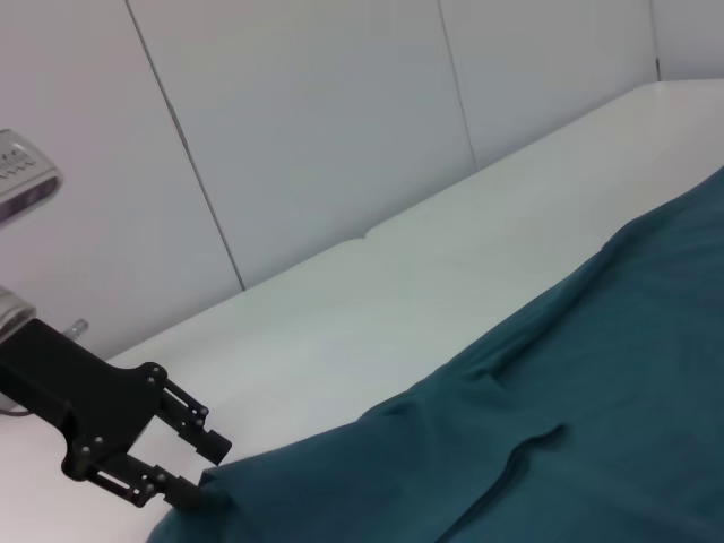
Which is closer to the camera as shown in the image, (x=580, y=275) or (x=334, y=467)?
(x=334, y=467)

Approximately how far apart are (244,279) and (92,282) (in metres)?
0.175

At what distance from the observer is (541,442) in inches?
16.50

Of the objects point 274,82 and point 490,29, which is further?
point 490,29

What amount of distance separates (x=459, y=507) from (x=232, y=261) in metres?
0.520

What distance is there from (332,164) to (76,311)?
350 mm

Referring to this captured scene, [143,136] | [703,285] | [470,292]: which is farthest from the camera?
[143,136]

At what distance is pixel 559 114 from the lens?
3.508 feet

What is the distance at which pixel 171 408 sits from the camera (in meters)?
0.448

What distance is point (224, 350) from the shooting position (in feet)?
2.264

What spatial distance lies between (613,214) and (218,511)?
48.7cm

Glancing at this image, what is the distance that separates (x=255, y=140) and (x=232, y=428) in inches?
15.37

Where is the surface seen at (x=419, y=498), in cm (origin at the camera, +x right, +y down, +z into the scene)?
(2.9, 13.2, 40.4)

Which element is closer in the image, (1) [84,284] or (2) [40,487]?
(2) [40,487]

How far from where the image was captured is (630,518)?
0.349m

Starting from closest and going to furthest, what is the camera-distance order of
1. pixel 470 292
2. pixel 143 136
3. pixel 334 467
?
pixel 334 467, pixel 470 292, pixel 143 136

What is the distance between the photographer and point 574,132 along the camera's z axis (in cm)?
101.1

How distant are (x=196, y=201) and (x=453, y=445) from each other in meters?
0.480

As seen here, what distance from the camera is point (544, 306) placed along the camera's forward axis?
0.565 meters

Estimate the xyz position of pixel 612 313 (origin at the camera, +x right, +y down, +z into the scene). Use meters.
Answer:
(0.187, 0.031, 0.530)

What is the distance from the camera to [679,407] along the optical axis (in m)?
0.415

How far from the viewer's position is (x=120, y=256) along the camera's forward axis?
0.770 metres

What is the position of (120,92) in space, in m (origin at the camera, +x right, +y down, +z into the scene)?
(-0.261, -0.190, 0.726)
